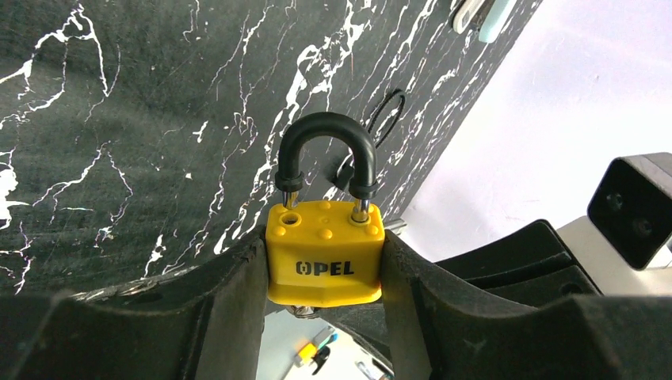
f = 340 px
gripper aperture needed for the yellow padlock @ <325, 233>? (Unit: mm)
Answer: It's about 41mm across.
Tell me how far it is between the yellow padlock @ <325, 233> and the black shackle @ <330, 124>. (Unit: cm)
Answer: They're about 3.9cm apart.
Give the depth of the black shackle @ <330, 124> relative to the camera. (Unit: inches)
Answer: Approximately 4.2in.
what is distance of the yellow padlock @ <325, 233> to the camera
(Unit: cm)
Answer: Roughly 12.2cm.
